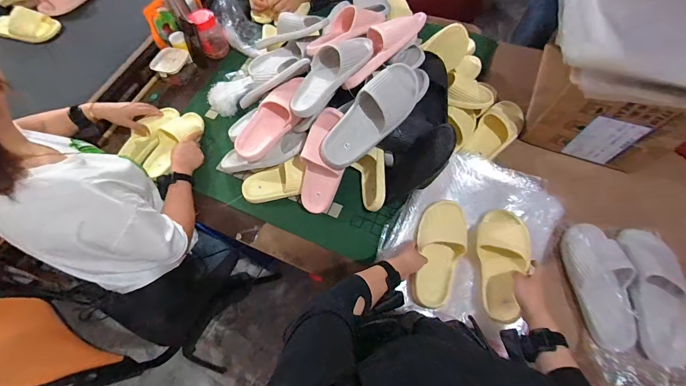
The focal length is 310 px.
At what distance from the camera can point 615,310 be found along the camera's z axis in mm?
629

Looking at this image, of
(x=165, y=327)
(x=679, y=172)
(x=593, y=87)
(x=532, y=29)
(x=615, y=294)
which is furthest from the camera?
(x=532, y=29)

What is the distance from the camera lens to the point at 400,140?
0.752 meters

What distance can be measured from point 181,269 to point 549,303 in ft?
3.214

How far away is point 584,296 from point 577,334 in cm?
8.2

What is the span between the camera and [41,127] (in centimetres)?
77.9

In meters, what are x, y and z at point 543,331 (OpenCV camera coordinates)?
(0.325, 0.224, 0.505)

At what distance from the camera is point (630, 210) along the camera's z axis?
2.812ft

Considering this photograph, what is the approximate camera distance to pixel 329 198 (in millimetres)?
773

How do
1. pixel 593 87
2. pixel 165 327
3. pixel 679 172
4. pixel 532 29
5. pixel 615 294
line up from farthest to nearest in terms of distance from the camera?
pixel 532 29
pixel 165 327
pixel 679 172
pixel 593 87
pixel 615 294

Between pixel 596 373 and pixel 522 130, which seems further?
pixel 522 130

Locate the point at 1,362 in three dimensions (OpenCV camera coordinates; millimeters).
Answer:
(-715, 355, 651)

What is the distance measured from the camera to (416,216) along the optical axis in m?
0.728

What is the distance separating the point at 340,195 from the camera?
2.686ft

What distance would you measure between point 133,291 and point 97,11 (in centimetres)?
95.4

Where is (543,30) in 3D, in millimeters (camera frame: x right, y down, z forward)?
(675, -547, 1050)

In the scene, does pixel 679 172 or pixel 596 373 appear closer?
pixel 596 373

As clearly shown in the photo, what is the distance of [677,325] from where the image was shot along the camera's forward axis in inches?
24.14

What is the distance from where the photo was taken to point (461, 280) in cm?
68.4

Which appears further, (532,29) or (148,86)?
(532,29)

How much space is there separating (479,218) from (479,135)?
0.251 metres

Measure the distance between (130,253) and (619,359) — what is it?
103.7cm

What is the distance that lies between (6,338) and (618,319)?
1328mm
